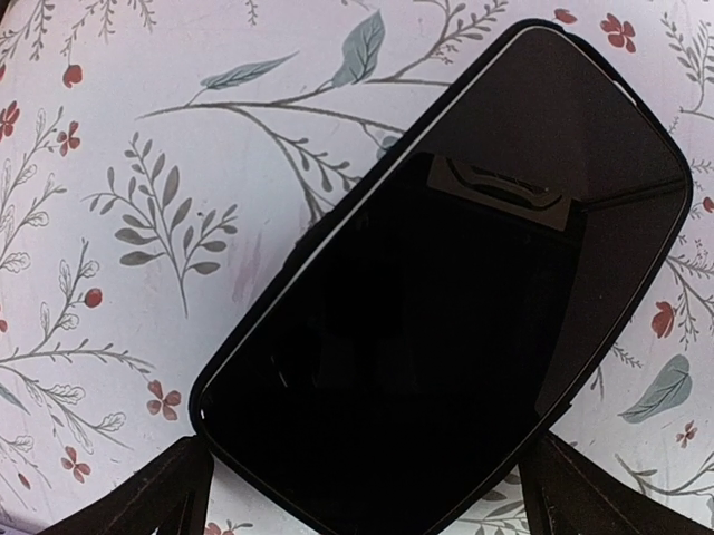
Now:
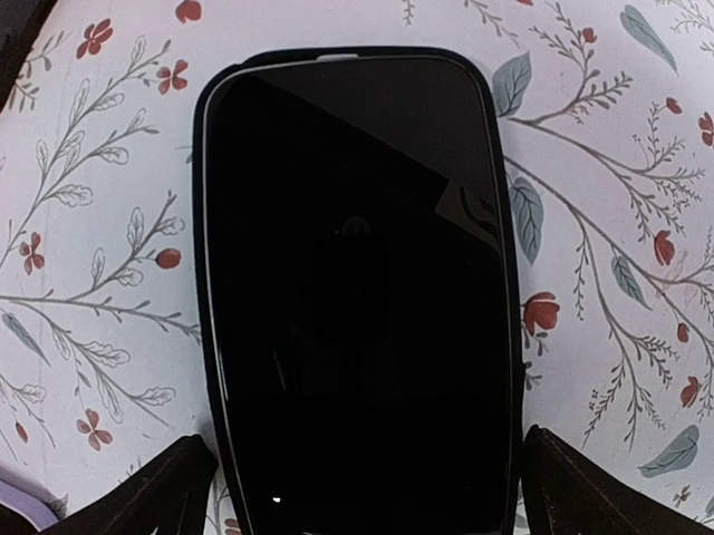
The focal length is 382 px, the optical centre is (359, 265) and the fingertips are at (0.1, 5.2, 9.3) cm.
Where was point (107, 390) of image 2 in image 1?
[76, 426]
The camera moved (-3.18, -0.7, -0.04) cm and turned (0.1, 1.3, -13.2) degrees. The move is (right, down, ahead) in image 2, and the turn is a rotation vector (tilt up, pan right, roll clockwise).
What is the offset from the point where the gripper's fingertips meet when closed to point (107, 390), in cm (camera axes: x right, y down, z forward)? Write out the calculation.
Same point in image 1: (76, 426)
Lens distortion: too large to triangulate
Estimated depth ≈ 9.5 cm
Right of the camera ≈ -7.7 cm
Down from the camera ≈ 3.8 cm
From the fingertips = (right, down, depth) − fingertips = (-7.7, 3.8, 9.5) − (0.1, 5.2, 9.3) = (-7.8, -1.4, 0.2) cm
If I closed now, would that point be between the fingertips? no
